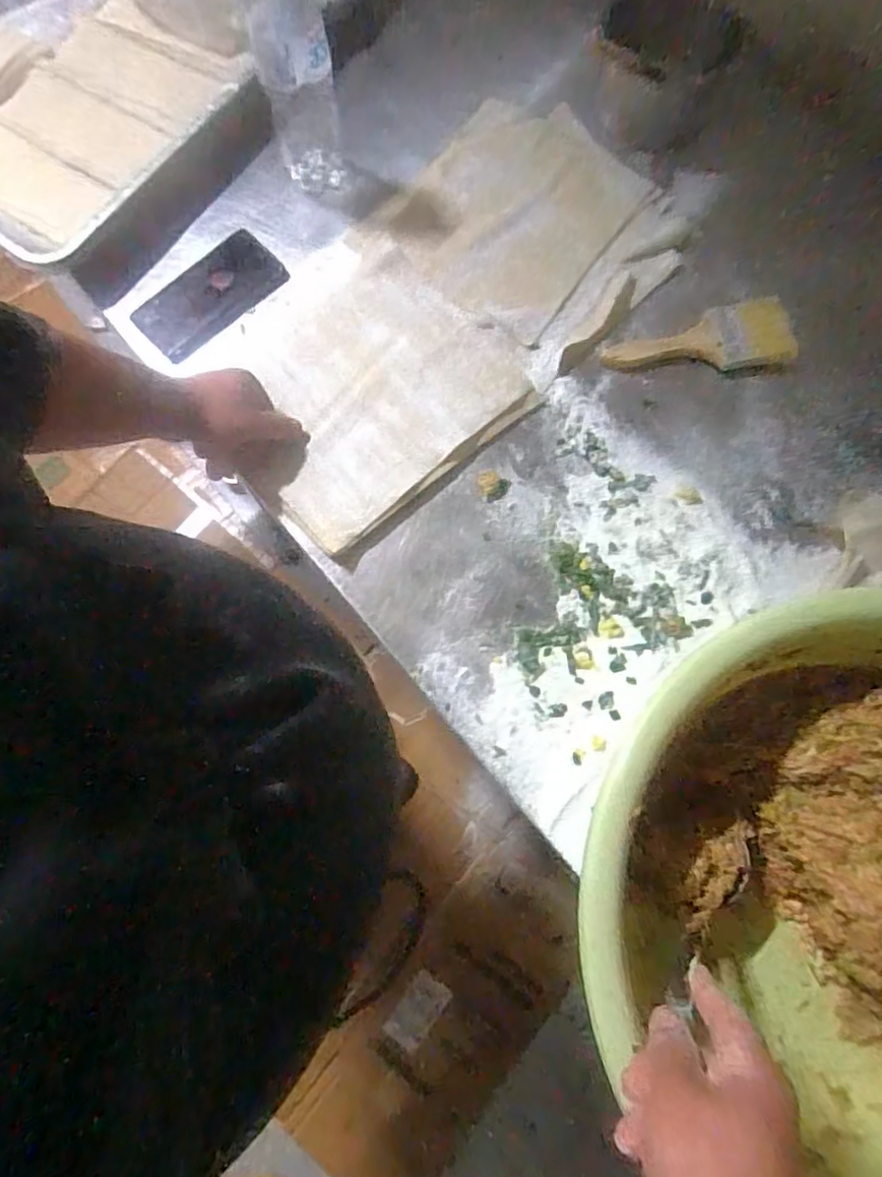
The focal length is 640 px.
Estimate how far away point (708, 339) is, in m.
0.666
